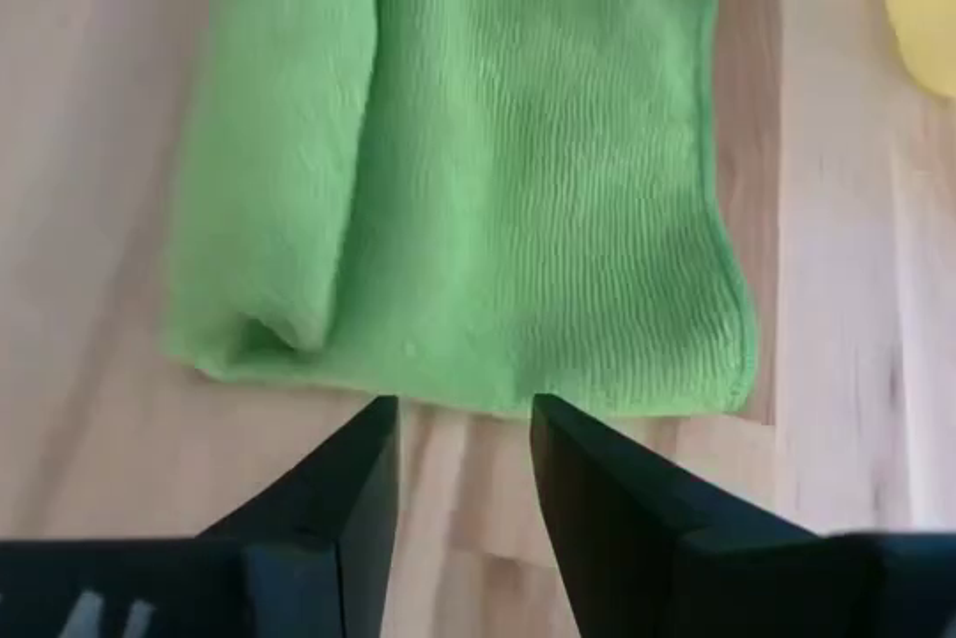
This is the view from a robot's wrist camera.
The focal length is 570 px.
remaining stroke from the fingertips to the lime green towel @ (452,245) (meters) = 0.060
